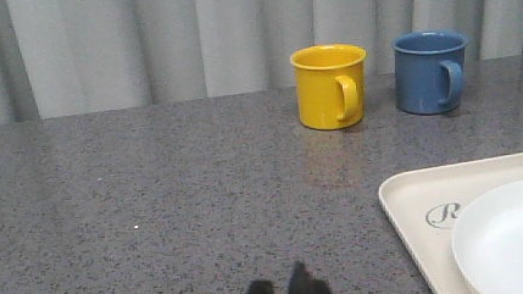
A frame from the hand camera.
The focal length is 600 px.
Prompt: Would denying that the blue mug at (429, 55) is to the right of the yellow mug at (329, 70) be a mistake?
Response: yes

Prompt: From the camera's view, is the claim 'the blue mug at (429, 55) is not left of the yellow mug at (329, 70)' mistaken?
Response: no

